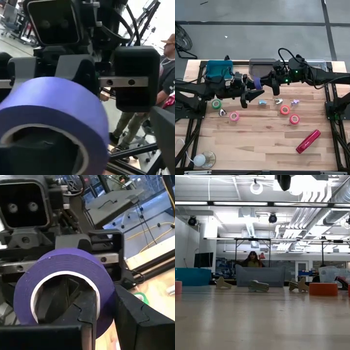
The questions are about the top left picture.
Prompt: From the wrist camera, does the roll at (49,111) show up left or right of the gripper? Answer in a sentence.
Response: Relative to the gripper, the roll at (49,111) is on the left.

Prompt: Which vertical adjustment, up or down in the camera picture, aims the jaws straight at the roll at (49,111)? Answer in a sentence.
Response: The gripper, to aim squarely at the roll at (49,111), must move in the image up.

